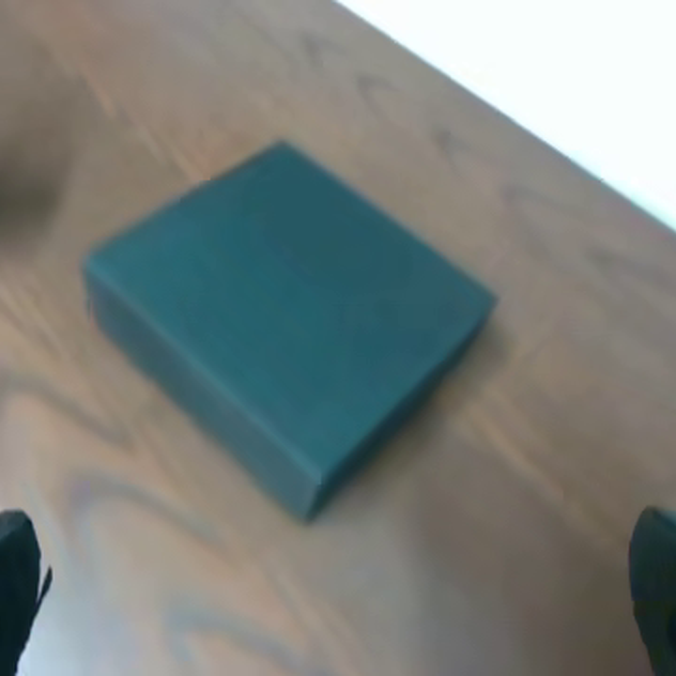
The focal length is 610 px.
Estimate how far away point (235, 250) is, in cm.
38.8
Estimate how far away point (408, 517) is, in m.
0.398
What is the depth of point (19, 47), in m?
0.597
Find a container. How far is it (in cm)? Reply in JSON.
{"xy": [295, 320], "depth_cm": 36.5}
